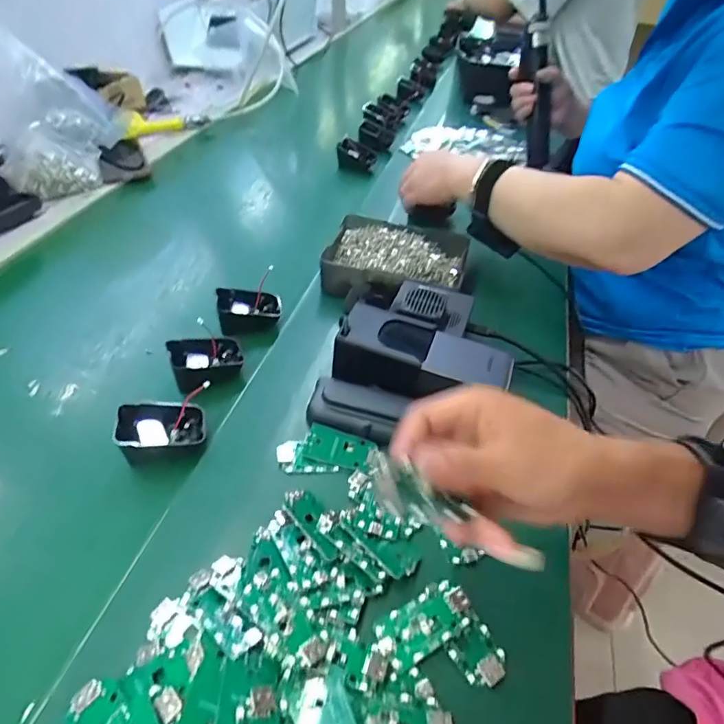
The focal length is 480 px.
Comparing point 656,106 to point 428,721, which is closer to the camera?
point 428,721

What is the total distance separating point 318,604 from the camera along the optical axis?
31.5 centimetres

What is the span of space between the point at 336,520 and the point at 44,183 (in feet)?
2.311

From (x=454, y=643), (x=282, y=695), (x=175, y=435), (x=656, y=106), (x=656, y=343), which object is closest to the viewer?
(x=282, y=695)

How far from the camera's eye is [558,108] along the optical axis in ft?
2.413

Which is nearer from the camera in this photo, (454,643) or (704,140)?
(454,643)

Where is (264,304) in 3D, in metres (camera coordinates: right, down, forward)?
(-0.109, -0.064, 0.533)

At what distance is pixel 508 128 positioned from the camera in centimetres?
94.8

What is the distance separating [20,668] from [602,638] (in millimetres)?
976

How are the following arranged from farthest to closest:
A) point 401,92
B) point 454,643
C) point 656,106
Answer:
point 401,92 → point 656,106 → point 454,643

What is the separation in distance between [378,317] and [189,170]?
2.824ft

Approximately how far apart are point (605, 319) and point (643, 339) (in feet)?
0.170

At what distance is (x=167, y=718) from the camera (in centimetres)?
26.8

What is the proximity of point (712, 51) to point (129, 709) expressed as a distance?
0.679m

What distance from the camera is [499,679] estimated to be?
300 millimetres

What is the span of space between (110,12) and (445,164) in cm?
109.7

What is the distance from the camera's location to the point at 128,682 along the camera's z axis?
28.7cm

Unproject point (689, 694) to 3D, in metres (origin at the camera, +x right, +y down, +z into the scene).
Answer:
(0.261, 0.265, 0.398)

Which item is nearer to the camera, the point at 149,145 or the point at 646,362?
the point at 646,362

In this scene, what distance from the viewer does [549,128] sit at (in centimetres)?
79.0

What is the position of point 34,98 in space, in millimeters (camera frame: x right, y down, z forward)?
(-469, -377, 675)

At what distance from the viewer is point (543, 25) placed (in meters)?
0.681

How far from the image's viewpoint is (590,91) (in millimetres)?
1393
